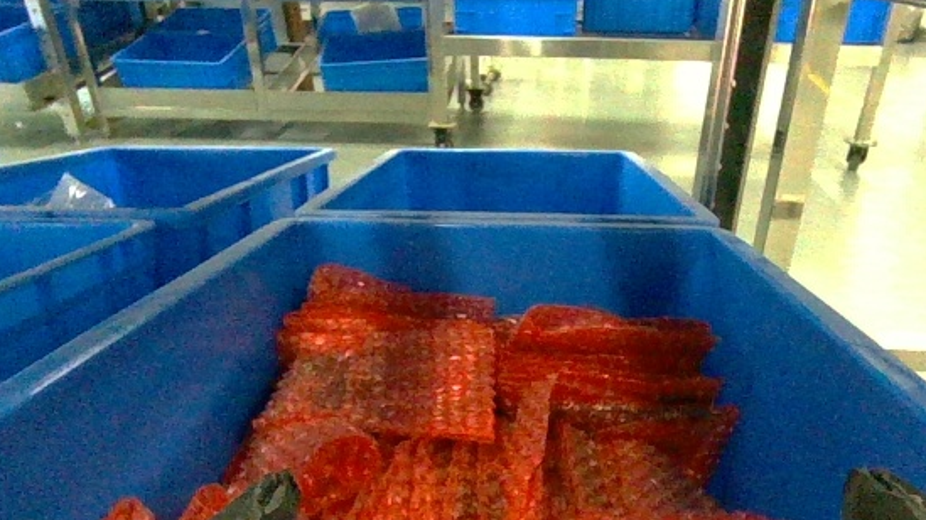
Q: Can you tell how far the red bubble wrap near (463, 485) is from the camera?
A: 34.4 cm
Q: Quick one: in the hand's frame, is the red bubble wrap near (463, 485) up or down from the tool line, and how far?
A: Down by 16.4 cm
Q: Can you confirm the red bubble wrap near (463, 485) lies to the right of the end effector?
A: Nope
